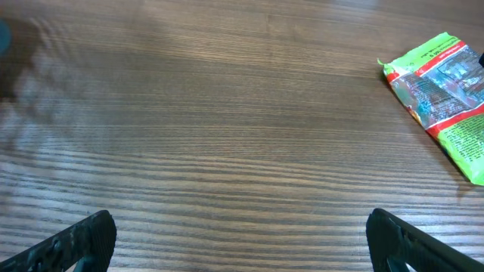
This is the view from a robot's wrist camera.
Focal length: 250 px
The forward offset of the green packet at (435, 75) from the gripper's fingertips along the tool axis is 22.7 centimeters.
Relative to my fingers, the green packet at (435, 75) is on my right.
